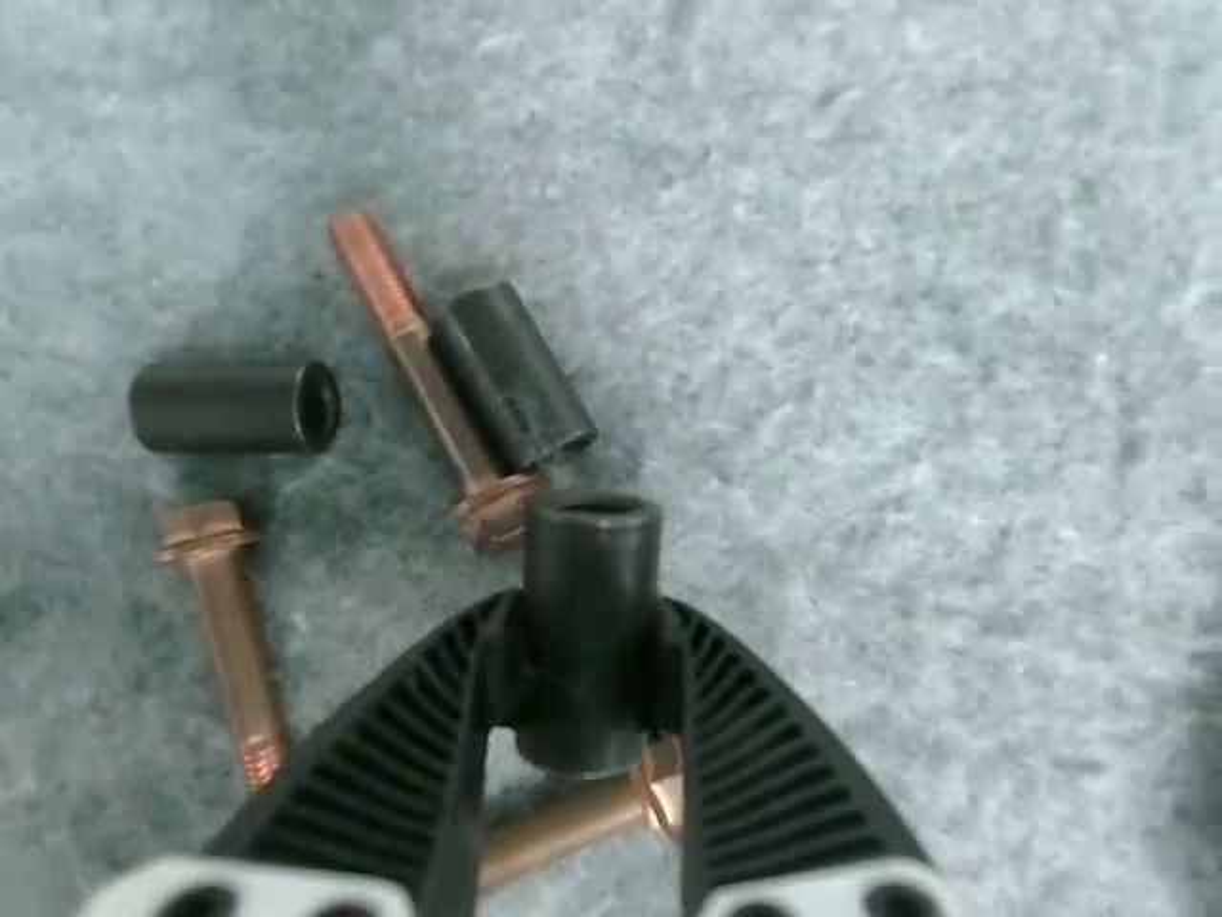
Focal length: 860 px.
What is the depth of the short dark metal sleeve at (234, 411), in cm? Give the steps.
Real size ≈ 1.7 cm
Edges: (234, 363), (234, 453)
Size in pixels = 453 - 363 = 90 px
Depth = focal length × real size / size in pixels = 860 × 1.7 / 90 = 16.2 cm
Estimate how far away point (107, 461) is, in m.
0.18
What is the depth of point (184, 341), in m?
0.18
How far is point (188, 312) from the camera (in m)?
0.18
